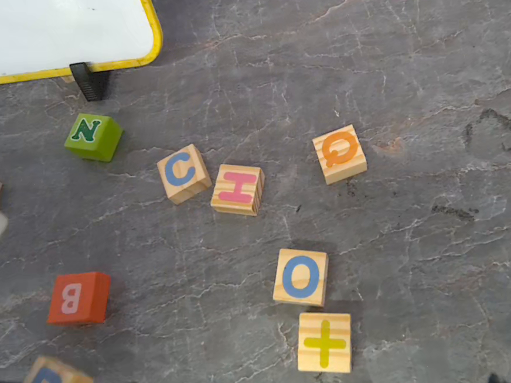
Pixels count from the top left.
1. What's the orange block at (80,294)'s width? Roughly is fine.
The orange block at (80,294) measures 0.03 metres across.
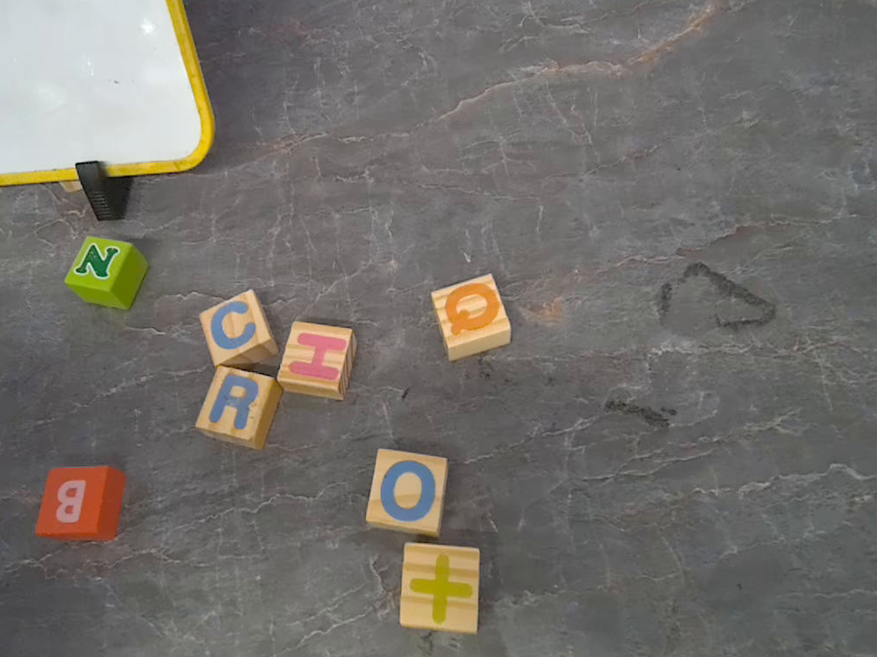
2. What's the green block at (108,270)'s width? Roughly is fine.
The green block at (108,270) measures 0.03 metres across.
